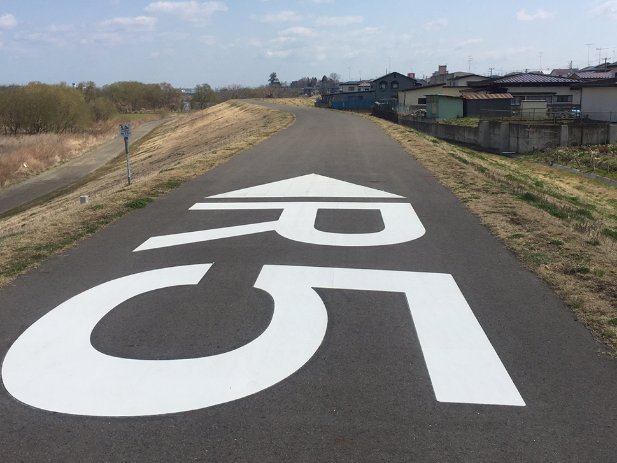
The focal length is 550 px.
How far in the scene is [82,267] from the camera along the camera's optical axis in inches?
330

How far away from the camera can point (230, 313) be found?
21.7 ft

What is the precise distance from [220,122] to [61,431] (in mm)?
58444

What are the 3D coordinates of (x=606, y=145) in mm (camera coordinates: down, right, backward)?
(-5201, 17999, -33013)

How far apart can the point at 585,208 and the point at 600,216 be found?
69 centimetres

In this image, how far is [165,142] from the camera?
172 feet

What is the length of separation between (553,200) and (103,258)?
1284cm

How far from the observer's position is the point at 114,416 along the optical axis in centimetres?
458

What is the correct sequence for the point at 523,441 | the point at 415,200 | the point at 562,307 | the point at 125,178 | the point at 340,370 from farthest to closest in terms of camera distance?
the point at 125,178 > the point at 415,200 > the point at 562,307 > the point at 340,370 > the point at 523,441

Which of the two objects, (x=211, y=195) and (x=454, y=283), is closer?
(x=454, y=283)

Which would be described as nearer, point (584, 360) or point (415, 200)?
point (584, 360)

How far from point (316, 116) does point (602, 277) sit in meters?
40.9

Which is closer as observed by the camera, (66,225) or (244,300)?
(244,300)

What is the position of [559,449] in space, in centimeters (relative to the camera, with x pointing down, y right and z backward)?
(159, 183, -407)

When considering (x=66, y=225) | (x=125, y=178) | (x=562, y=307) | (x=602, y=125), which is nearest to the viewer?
(x=562, y=307)

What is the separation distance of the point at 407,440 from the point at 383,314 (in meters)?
2.42

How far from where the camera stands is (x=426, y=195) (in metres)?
13.6

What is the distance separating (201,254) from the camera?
8.95 m

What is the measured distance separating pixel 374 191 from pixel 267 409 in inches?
392

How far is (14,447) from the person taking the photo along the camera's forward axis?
421 cm

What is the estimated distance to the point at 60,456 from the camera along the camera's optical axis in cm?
409

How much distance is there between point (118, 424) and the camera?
14.6 feet

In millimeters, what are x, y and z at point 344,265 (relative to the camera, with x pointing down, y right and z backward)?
(511, 534, -8277)
